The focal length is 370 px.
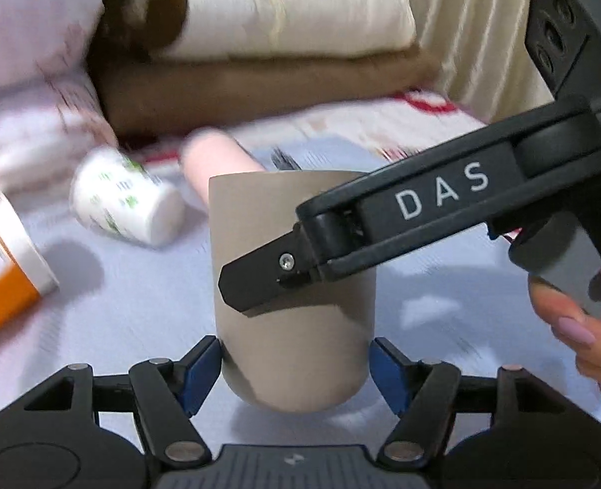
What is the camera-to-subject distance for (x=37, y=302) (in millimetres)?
232

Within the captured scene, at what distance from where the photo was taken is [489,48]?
2.954 ft

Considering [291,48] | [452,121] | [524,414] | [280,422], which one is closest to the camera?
[524,414]

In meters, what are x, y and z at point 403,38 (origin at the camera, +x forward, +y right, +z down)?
(0.602, 0.193, -0.387)

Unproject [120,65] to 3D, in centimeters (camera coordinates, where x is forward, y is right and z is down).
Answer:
(43.8, -25.3, -25.6)

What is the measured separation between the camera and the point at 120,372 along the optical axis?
0.207m

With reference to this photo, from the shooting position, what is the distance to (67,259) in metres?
0.273

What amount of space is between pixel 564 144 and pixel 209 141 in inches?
11.87

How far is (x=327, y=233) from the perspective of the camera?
0.282 feet

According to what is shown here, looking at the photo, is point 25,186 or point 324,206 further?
point 25,186

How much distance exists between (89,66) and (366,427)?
0.614 meters

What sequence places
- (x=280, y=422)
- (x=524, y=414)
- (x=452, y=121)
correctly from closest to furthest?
1. (x=524, y=414)
2. (x=280, y=422)
3. (x=452, y=121)

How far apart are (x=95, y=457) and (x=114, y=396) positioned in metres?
0.036

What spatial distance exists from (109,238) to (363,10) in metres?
0.515

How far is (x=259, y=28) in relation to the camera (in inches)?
17.49

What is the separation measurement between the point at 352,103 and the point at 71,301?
55.9 cm

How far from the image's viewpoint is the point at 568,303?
0.110 m

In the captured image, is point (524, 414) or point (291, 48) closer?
point (524, 414)

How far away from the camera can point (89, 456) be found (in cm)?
5.1

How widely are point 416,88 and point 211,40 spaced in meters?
0.487

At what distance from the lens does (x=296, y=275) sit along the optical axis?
4.29 inches

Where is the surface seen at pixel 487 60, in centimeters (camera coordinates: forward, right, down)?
(92.4, 56.8, -55.9)
